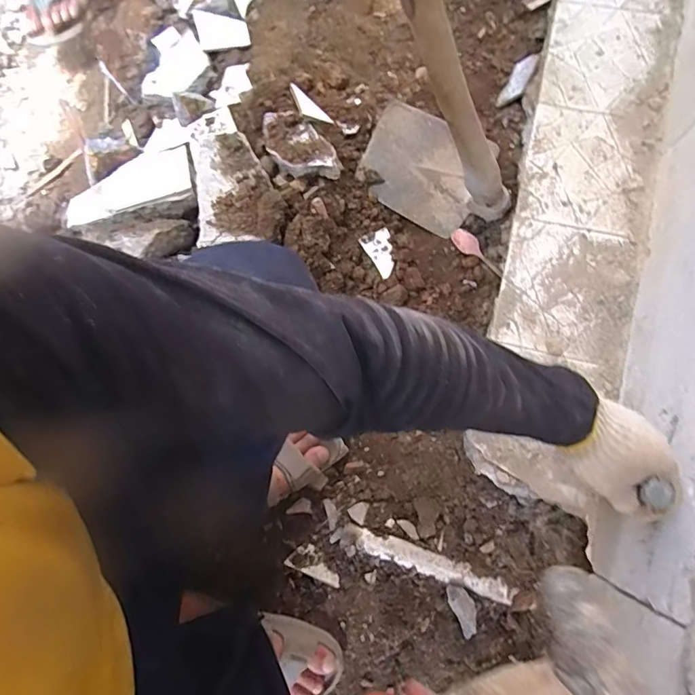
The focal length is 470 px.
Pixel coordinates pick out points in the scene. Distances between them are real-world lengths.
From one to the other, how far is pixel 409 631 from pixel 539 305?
504mm

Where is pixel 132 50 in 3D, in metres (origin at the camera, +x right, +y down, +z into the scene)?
(-0.401, -0.554, 0.873)

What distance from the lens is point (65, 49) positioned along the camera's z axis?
937 millimetres

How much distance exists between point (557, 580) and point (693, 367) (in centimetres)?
30.2

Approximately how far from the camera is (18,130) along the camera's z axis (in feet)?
3.119

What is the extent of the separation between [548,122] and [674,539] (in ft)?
1.982

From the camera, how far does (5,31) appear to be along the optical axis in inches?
37.86

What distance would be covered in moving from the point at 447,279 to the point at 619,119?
1.162ft

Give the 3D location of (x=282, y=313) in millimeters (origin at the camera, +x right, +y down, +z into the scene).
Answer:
(-35, -18, 250)

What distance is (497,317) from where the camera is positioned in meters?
0.675

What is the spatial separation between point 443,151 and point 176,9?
2.038 feet

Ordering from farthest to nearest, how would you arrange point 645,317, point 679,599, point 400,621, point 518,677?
point 400,621
point 645,317
point 679,599
point 518,677

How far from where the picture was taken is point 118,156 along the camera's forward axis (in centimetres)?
82.0

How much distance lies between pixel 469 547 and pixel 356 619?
0.194m

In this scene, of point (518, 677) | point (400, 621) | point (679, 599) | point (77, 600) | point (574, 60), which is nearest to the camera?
point (77, 600)

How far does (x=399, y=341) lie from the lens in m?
0.287

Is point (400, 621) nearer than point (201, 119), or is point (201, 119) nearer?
point (400, 621)

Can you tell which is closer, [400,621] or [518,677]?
[518,677]

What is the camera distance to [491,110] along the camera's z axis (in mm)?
828

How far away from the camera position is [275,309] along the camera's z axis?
25.0cm

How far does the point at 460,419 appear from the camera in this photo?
347 mm

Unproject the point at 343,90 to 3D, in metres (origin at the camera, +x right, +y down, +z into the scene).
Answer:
(-0.007, -0.476, 0.867)

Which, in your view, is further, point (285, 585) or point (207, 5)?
point (207, 5)
